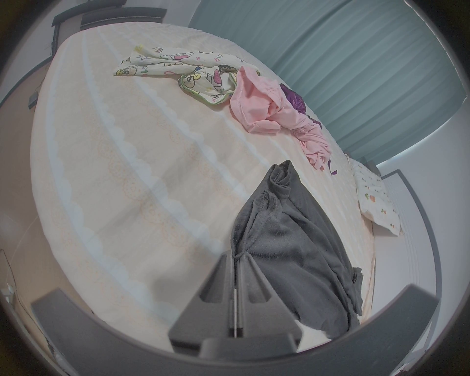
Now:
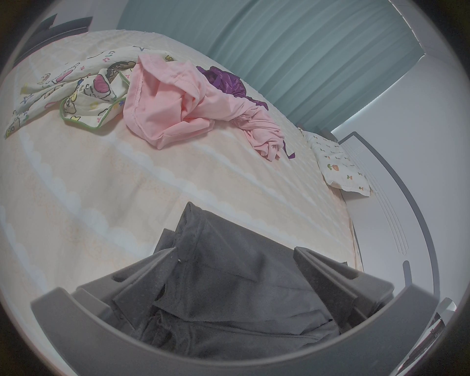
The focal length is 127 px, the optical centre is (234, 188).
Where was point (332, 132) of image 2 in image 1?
[377, 166]
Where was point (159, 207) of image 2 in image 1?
[247, 164]
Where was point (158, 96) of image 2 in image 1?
[253, 99]
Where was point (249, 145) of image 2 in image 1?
[302, 152]
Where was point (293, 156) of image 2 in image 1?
[335, 172]
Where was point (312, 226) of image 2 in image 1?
[339, 234]
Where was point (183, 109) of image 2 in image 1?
[268, 112]
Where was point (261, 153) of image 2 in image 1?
[310, 160]
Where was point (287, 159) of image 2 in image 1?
[330, 174]
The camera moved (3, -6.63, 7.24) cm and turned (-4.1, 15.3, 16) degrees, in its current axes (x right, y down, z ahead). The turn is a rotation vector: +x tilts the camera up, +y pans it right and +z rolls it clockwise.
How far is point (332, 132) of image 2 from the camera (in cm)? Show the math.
Same point in image 1: (377, 166)
Lens distortion: too large to triangulate
Depth ≈ 123.7 cm
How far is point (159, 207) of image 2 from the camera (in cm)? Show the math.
Same point in image 1: (247, 164)
Lens distortion: too large to triangulate
Depth ≈ 11.3 cm
